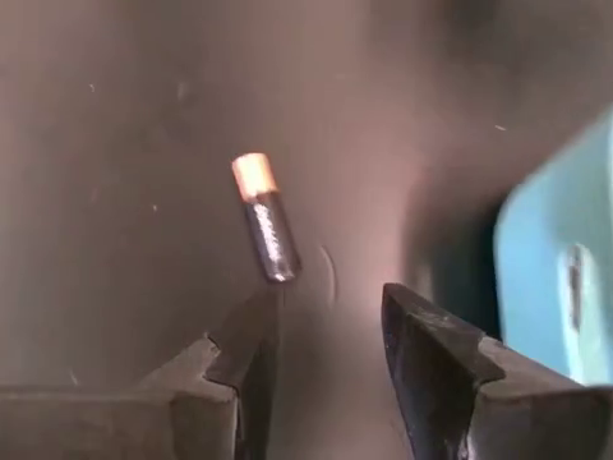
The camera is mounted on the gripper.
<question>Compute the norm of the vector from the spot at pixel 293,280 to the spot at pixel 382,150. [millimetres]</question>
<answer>72</answer>
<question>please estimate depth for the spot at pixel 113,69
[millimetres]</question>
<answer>186</answer>
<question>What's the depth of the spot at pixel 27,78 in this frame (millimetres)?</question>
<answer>181</answer>
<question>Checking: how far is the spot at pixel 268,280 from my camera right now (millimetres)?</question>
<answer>174</answer>
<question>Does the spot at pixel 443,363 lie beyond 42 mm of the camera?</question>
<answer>yes</answer>
